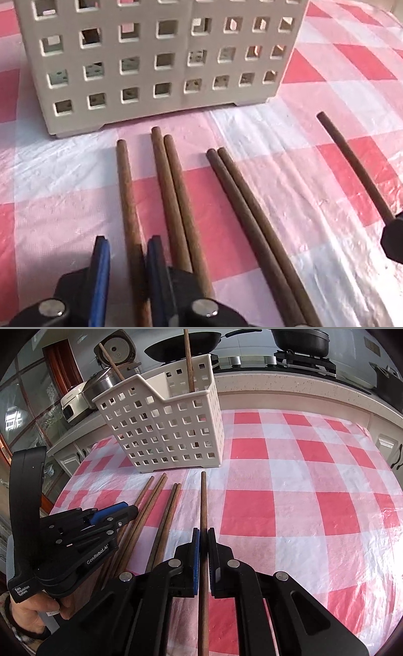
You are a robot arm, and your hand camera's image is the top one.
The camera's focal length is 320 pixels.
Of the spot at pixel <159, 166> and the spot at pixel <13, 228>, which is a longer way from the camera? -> spot at pixel <159, 166>
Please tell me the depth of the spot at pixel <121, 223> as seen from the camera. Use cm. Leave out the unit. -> 13.8
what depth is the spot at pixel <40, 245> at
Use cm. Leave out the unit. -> 12.3
